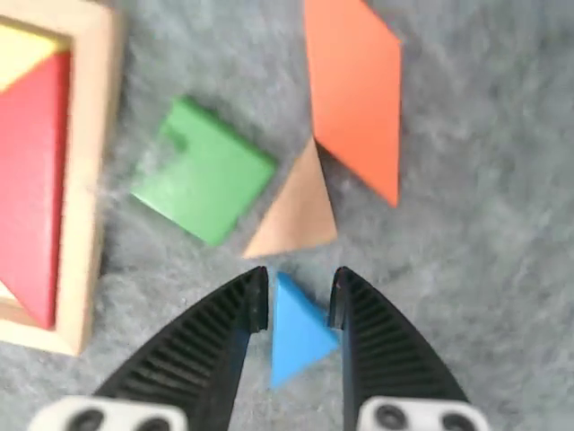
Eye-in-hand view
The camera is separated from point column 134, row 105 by 12.7 cm.
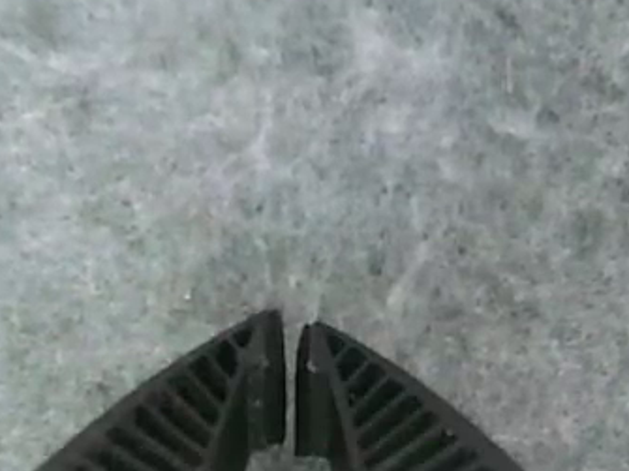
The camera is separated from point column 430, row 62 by 12.9 cm.
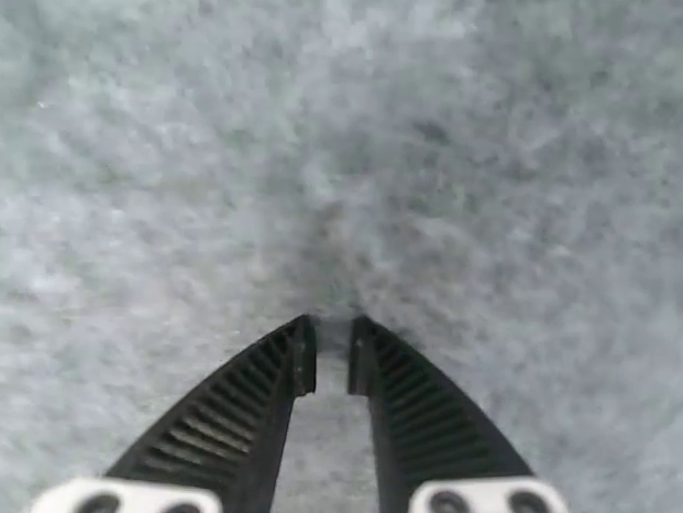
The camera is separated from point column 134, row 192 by 10.5 cm.
